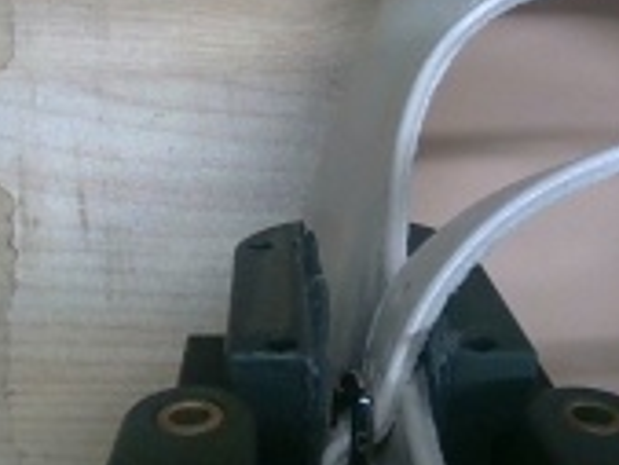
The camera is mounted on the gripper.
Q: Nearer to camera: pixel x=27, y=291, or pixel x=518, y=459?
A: Pixel x=518, y=459
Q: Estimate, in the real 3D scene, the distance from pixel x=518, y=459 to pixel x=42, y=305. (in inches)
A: 3.3 inches
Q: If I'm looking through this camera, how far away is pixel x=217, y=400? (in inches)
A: 3.0 inches
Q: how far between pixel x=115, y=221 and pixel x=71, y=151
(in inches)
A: 0.6 inches
